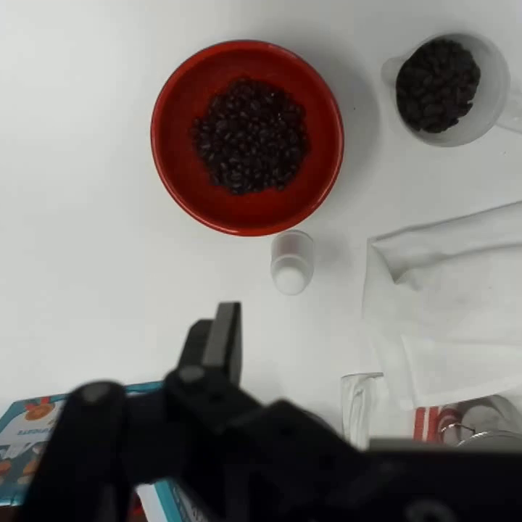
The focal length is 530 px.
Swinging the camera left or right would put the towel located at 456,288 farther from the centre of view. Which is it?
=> left
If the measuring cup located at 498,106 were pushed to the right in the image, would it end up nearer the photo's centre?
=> no
